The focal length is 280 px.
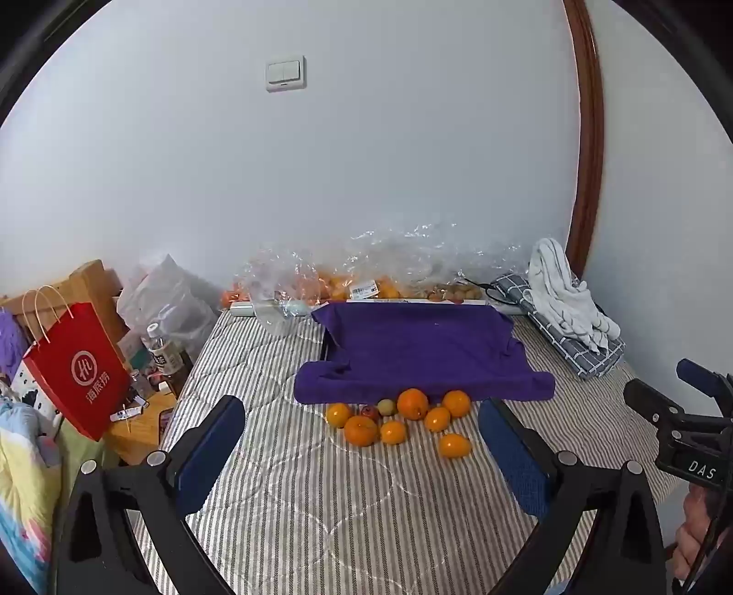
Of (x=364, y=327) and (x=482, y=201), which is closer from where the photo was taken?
(x=364, y=327)

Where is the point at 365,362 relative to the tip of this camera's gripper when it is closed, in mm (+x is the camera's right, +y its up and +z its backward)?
(6, -36, -314)

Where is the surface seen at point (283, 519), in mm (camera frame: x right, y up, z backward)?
(-85, -217, -237)

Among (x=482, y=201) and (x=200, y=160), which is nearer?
(x=200, y=160)

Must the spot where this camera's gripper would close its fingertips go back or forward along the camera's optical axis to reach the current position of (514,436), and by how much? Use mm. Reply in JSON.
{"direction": "back", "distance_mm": 53}

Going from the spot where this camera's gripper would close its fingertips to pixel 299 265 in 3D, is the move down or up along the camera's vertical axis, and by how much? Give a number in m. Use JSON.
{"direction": "up", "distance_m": 0.143}

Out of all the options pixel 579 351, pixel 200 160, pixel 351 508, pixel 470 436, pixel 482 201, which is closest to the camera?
pixel 351 508

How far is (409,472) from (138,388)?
0.664 meters

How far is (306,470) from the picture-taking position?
0.294 m

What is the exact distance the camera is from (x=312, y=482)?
27.7 centimetres

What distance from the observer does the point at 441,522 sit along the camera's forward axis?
23.5 centimetres

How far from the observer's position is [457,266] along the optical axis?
1.879 ft

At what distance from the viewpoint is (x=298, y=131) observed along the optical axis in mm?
492

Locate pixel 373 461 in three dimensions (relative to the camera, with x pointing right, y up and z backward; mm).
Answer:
(13, -172, -307)

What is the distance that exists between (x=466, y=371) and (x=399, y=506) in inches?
9.49

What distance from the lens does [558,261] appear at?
47.7 cm

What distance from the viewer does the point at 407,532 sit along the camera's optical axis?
22.8 centimetres

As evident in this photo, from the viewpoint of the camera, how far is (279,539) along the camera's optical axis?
217 mm

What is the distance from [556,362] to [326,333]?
43.1 centimetres

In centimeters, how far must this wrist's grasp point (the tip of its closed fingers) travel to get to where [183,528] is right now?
9.9

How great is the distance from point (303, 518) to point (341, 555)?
0.195 feet

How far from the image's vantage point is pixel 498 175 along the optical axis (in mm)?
561

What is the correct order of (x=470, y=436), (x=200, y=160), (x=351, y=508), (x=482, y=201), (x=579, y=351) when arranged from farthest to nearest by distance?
(x=482, y=201)
(x=200, y=160)
(x=579, y=351)
(x=470, y=436)
(x=351, y=508)

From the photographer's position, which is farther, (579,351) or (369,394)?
(579,351)

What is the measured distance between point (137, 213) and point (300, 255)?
0.492 m

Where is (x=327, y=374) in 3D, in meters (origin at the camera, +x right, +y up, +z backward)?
(-0.047, -0.078, -0.381)

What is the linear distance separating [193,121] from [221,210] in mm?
246
